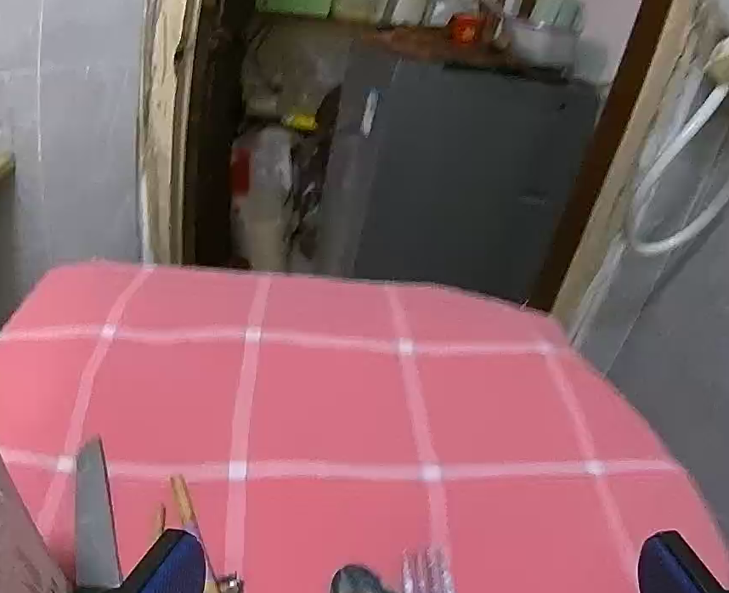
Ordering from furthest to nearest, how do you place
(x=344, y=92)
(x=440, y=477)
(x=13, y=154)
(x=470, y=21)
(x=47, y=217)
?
(x=344, y=92) > (x=470, y=21) > (x=47, y=217) > (x=13, y=154) > (x=440, y=477)

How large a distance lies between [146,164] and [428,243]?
0.695 meters

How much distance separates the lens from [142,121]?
2.089ft

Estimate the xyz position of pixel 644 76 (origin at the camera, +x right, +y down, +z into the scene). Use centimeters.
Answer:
(42.9, -37.4, 70.2)

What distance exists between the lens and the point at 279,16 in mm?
1700

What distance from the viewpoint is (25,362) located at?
11.88 inches

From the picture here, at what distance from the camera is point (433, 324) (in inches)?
15.16

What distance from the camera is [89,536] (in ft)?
0.706

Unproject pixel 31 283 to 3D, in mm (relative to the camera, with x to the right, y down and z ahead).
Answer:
(-543, -45, 730)

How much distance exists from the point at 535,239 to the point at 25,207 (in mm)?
1092

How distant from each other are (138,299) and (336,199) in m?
1.106

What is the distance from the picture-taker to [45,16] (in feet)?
1.719

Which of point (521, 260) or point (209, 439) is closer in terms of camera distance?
point (209, 439)

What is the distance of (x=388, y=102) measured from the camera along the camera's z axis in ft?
3.312

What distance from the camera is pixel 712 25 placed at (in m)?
0.562

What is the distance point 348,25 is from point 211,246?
36.78 inches

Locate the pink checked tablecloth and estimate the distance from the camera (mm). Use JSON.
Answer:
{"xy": [346, 389], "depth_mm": 314}

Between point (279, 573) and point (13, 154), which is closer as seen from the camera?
point (279, 573)
